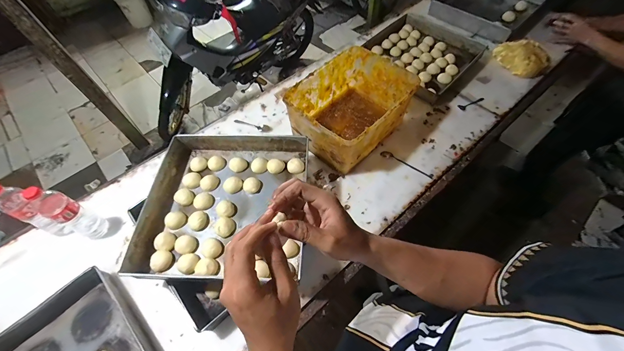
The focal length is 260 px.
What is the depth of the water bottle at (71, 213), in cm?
69.5
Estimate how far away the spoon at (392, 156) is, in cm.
86.3
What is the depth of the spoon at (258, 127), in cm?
97.7
